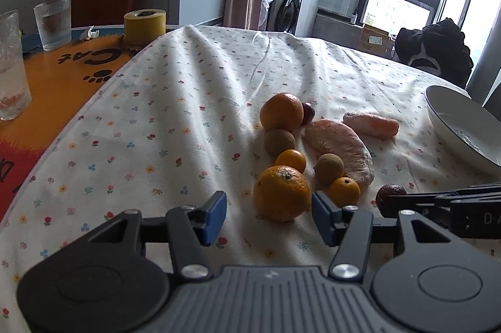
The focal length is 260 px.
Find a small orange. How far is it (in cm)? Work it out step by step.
Position in the image: (291, 158)
Edge pixels: (278, 155), (306, 163)
Span in pixels = √((306 - 278)² + (163 - 155)²) = 29 px
Real span ≈ 2.4 cm
Depth = focal length × real span / span in pixels = 260 × 2.4 / 29 = 21.5 cm
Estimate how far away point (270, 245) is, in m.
0.164
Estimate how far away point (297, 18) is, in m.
2.076
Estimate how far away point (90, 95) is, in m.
0.264
